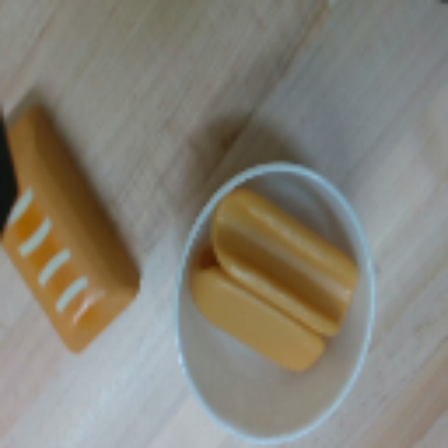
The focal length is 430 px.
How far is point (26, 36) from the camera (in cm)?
24.0
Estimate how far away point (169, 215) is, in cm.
26.6
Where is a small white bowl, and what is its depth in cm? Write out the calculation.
Pixel: (257, 400)
Endpoints: (176, 304), (372, 304)
Size in the image = 372 − 176 = 196 px
Real size ≈ 10.7 cm
Distance from the camera = focal length × real size ÷ size in the image = 430 × 10.7 ÷ 196 = 23.5 cm
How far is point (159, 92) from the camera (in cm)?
25.1
